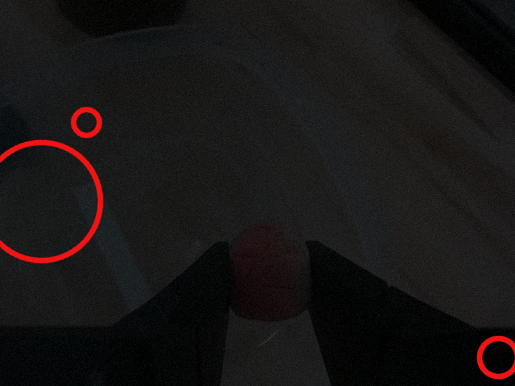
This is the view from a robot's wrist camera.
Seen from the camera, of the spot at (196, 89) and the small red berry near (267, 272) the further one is the spot at (196, 89).
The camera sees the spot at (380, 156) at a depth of 9 in.
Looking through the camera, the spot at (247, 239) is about 4 in away.
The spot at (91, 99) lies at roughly 8 in from the camera.
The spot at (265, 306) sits 4 in from the camera.
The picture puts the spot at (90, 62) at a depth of 8 in.
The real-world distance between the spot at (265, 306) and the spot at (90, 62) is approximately 7 in.
